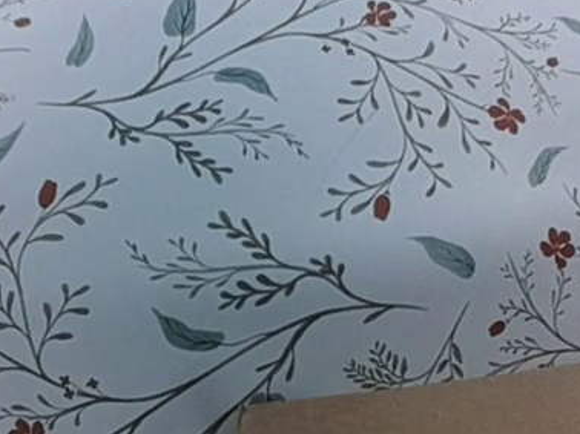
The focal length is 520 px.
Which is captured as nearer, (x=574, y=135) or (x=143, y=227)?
(x=143, y=227)

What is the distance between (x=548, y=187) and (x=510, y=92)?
0.155 feet

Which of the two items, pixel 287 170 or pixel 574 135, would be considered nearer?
pixel 287 170

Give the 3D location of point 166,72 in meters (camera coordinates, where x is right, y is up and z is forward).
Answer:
(-0.050, 0.060, 0.207)

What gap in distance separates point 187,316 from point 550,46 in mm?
218

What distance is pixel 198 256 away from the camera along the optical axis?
0.194m

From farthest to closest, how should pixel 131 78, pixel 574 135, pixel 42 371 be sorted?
pixel 574 135 → pixel 131 78 → pixel 42 371

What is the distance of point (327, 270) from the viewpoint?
0.199 meters

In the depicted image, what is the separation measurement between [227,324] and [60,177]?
3.46 inches

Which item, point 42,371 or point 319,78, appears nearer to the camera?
point 42,371

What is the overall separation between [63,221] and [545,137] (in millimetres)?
214

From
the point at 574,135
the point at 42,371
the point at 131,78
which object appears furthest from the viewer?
the point at 574,135

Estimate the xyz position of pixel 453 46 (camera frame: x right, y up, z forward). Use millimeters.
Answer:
(76, 80, 228)

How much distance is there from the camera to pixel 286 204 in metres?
0.202

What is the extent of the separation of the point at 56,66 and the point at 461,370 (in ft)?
0.691

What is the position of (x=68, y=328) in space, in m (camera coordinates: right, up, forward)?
(-0.083, -0.041, 0.181)

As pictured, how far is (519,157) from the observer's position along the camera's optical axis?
0.726 ft

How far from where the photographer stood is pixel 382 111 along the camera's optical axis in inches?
8.51

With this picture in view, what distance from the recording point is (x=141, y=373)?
0.596 feet

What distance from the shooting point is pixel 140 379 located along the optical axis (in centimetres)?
18.1

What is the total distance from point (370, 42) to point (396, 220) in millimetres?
80

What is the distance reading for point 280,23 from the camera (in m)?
0.219

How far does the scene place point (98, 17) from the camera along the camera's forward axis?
20.9 cm
